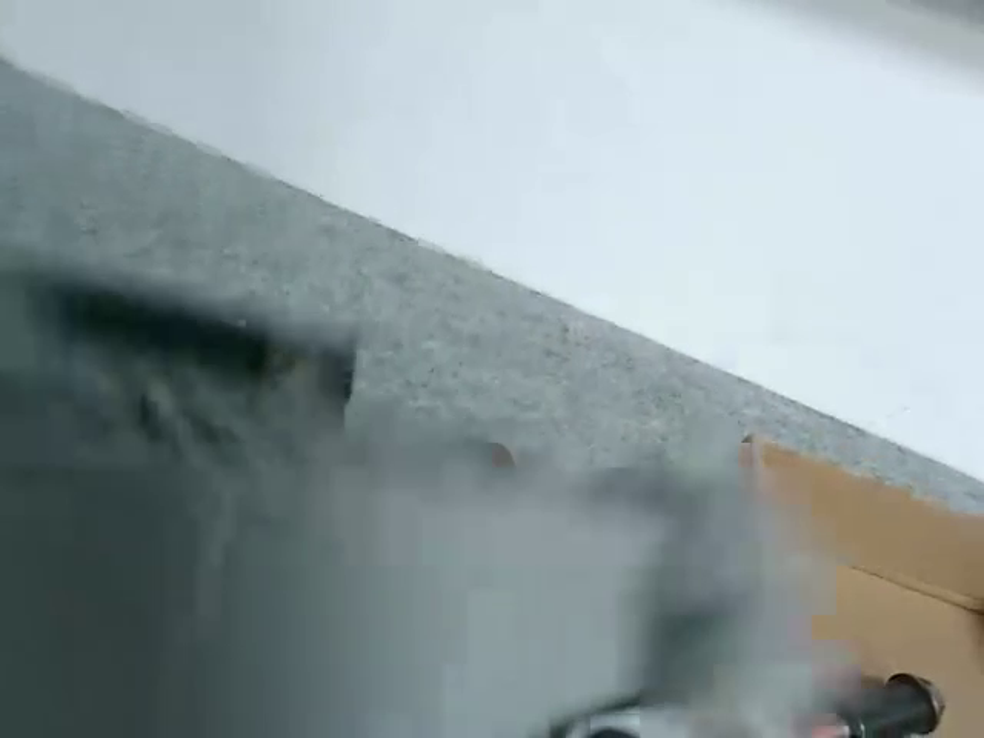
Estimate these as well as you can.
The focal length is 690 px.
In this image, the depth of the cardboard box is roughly 317 mm.
